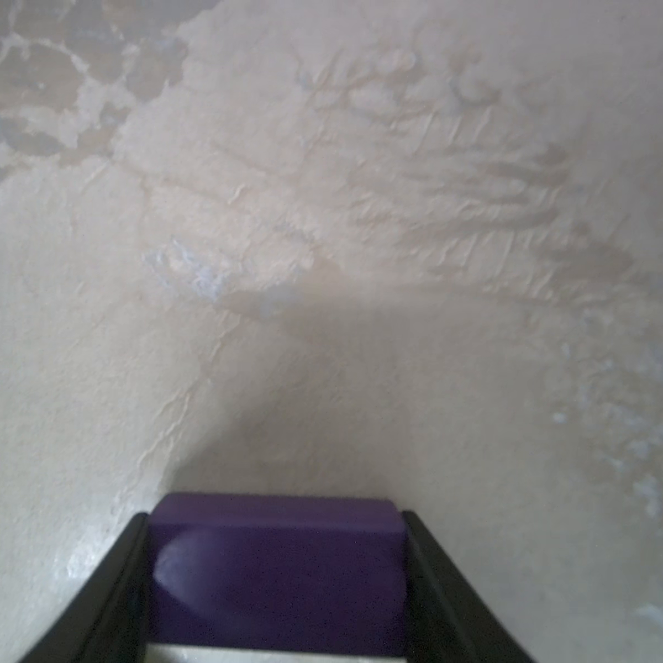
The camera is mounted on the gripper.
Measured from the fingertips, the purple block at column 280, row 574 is 0.012 m away.
